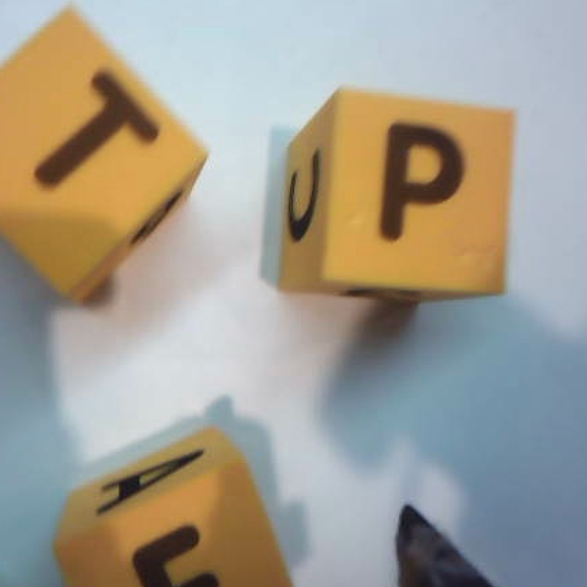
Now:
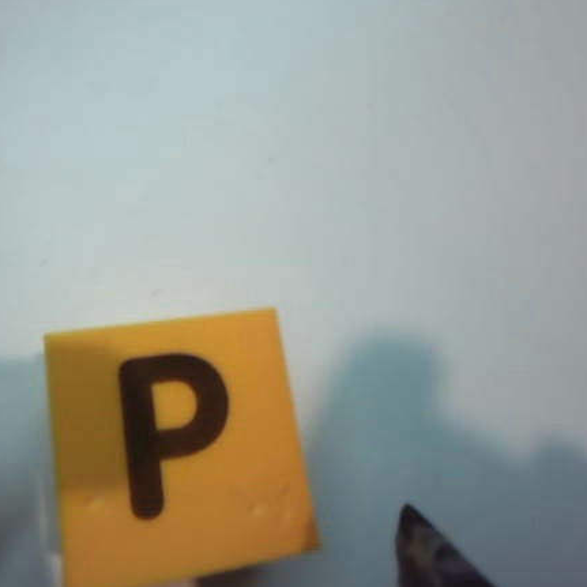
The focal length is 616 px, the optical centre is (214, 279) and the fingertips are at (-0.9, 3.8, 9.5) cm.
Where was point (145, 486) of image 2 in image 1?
[391, 217]
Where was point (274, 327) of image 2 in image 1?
[509, 126]
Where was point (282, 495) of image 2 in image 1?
[486, 250]
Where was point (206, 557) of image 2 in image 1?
[422, 278]
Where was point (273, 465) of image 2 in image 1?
[485, 228]
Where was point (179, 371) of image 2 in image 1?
[433, 141]
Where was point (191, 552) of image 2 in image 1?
[412, 271]
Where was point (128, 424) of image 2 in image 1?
[388, 170]
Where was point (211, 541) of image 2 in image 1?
[429, 268]
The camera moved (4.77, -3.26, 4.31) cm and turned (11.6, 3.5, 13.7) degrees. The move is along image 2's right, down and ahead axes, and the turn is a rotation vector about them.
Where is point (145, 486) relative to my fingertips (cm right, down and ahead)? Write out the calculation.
Same point in image 1: (391, 217)
Lens distortion: small
Corrected for the turn = (391, 217) rotated by (-11.6, -3.5, -13.7) degrees = (346, 306)
Disparity in x = 346 - 145 = 201 px
Pixels from centre = 346 - 214 = 132 px
Depth = (focal length · move right - pixels from centre · move ahead) / disparity = (616 · 4.77 - 132 · 4.31) / 201 = (2938.32 - 568.92) / 201 = 2369.4 / 201 = 11.8 cm
Right of the camera = (x - centre x) · depth / focal length = (145 - 214) · 11.8 / 616 = -1.3 cm
Down from the camera = (y - centre y) · depth / focal length = (486 - 279) · 11.8 / 616 = 4.0 cm
From the fingertips = (right, down, depth) - fingertips = (-1.3, 4.0, 11.8) - (-0.9, 3.8, 9.5) = (-0.4, 0.2, 2.3) cm
Between the fingers? no
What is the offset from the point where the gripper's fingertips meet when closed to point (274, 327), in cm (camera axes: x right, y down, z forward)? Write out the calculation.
Same point in image 1: (509, 126)
Lens distortion: small
Corrected for the turn = (509, 126) rotated by (-11.6, -3.5, -13.7) degrees = (427, 198)
Disparity in x = 427 - 274 = 153 px
Pixels from centre = 427 - 214 = 213 px
Depth = (focal length · move right - pixels from centre · move ahead) / disparity = (616 · 4.77 - 213 · 4.31) / 153 = (2938.32 - 918.03) / 153 = 2020.29 / 153 = 13.2 cm
Right of the camera = (x - centre x) · depth / focal length = (274 - 214) · 13.2 / 616 = 1.3 cm
Down from the camera = (y - centre y) · depth / focal length = (327 - 279) · 13.2 / 616 = 1.0 cm
From the fingertips = (right, down, depth) - fingertips = (1.3, 1.0, 13.2) - (-0.9, 3.8, 9.5) = (2.2, -2.8, 3.7) cm
Between the fingers? no
